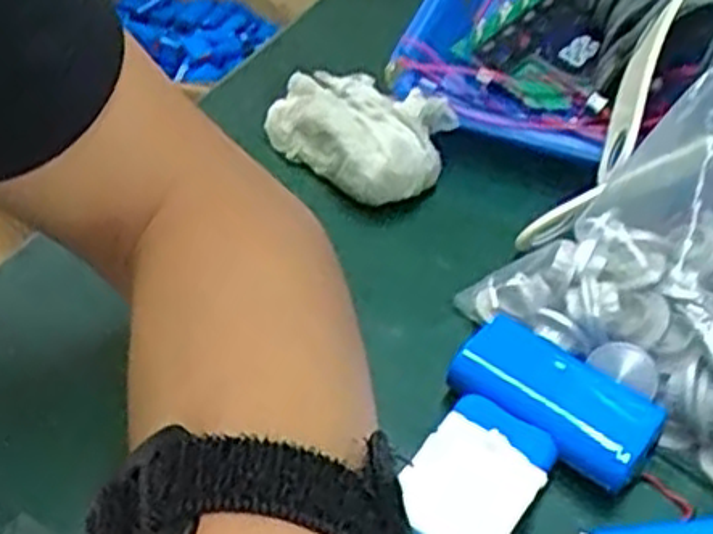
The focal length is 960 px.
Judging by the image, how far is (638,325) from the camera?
0.339 m

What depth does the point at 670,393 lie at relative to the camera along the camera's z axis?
13.09 inches

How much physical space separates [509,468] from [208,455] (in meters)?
0.142

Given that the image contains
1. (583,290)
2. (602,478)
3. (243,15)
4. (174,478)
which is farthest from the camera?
(243,15)

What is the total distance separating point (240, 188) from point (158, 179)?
2.3 cm

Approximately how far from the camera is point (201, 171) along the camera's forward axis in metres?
0.262

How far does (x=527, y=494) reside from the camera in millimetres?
299

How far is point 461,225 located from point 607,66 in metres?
0.112

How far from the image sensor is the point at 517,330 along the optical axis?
0.348m

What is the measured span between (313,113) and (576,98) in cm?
12.5

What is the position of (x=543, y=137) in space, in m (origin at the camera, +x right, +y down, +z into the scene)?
(0.084, -0.058, 0.435)

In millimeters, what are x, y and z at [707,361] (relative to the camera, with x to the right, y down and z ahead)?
(117, 31, 325)

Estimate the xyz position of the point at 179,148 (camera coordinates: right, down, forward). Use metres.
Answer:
(-0.049, -0.032, 0.261)

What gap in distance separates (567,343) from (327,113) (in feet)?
0.481

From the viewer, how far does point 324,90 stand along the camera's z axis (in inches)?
16.85

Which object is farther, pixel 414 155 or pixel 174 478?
pixel 414 155

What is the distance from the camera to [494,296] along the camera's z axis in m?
0.357

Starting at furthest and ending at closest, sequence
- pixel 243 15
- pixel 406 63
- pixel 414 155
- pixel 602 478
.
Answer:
1. pixel 243 15
2. pixel 406 63
3. pixel 414 155
4. pixel 602 478

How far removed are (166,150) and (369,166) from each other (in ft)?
0.482

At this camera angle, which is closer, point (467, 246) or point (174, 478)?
point (174, 478)

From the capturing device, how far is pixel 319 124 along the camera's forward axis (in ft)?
1.351

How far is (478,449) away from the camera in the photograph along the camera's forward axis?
298mm

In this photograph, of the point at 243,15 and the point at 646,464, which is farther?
the point at 243,15
